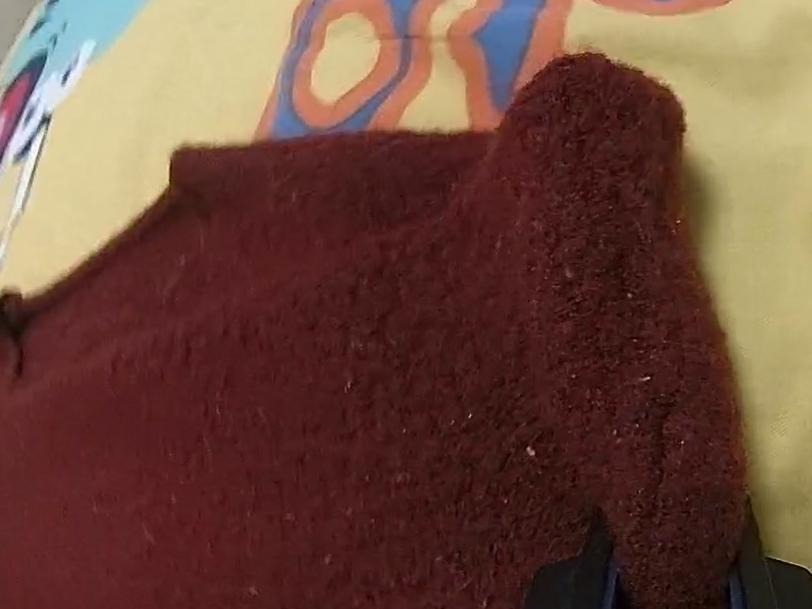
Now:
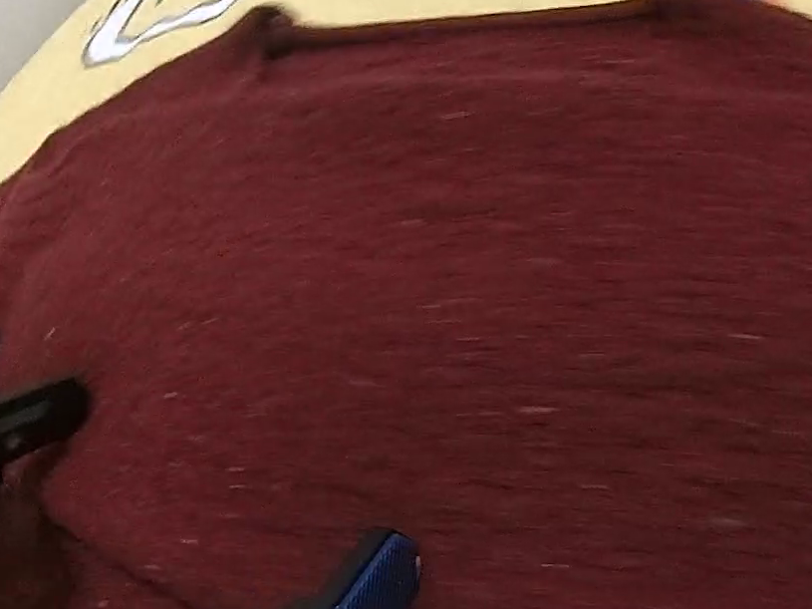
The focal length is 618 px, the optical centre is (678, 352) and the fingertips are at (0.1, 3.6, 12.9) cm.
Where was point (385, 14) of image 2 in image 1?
[73, 244]
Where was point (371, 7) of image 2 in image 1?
[68, 238]
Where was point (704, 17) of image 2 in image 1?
[205, 190]
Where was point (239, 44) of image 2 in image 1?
out of view
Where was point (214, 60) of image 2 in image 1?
out of view
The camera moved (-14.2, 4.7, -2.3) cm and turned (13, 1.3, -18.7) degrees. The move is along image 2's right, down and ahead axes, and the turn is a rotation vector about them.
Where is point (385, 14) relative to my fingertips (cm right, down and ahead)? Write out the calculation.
In image 1: (73, 244)
Lens distortion: too large to triangulate
Estimated depth: about 21.9 cm
Right of the camera: about -12.9 cm
Down from the camera: about -14.8 cm
From the fingertips = (right, down, depth) - fingertips = (-12.9, -14.8, 21.9) - (0.1, 3.6, 12.9) = (-13.0, -18.4, 9.0) cm
Between the fingers? no
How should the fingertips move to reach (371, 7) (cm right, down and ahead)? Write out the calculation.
In image 1: (68, 238)
Lens distortion: too large to triangulate
Estimated depth: about 22.4 cm
Right of the camera: about -14.0 cm
Down from the camera: about -15.7 cm
From the fingertips = (right, down, depth) - fingertips = (-14.0, -15.7, 22.4) - (0.1, 3.6, 12.9) = (-14.1, -19.3, 9.5) cm
Between the fingers? no
